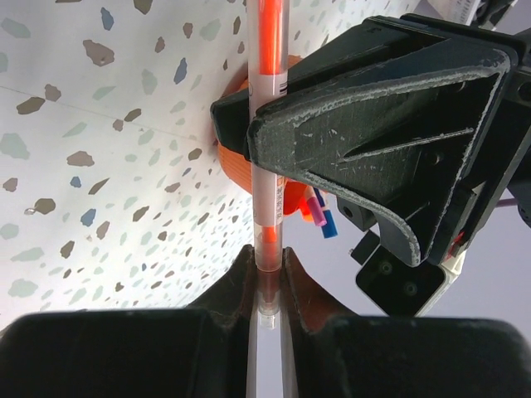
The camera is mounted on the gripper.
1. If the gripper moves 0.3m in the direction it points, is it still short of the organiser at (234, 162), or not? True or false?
false
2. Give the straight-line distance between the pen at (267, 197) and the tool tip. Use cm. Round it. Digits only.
5
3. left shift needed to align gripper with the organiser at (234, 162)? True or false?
true
